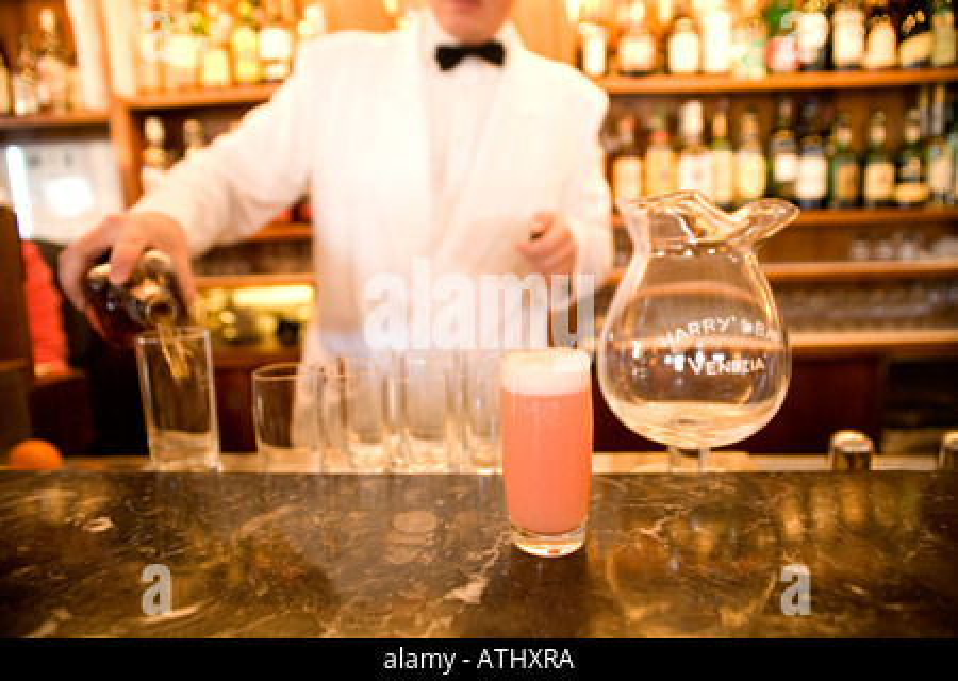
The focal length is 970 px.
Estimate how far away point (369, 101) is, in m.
1.47
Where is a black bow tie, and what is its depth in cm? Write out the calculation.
Location: (469, 52)
Edges: (437, 56), (503, 52)
Size in the image = √((503 - 437)² + (56 - 52)²) = 66 px
Real size ≈ 10.0 cm
Distance = focal length · real size / size in the image = 970 · 10.0 / 66 = 147.0 cm
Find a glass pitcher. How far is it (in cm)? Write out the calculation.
Location: (695, 326)
Edges: (686, 469), (701, 194)
Size in the image = √((701 - 686)² + (469 - 194)²) = 275 px
Real size ≈ 26.0 cm
Distance = focal length · real size / size in the image = 970 · 26.0 / 275 = 91.7 cm
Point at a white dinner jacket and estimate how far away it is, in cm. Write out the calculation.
Location: (390, 175)
Edges: (135, 209), (599, 158)
Size in the image = √((599 - 135)² + (209 - 158)²) = 467 px
Real size ≈ 71.1 cm
Distance = focal length · real size / size in the image = 970 · 71.1 / 467 = 147.7 cm
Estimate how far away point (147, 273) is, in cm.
104.9
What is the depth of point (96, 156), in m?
2.12
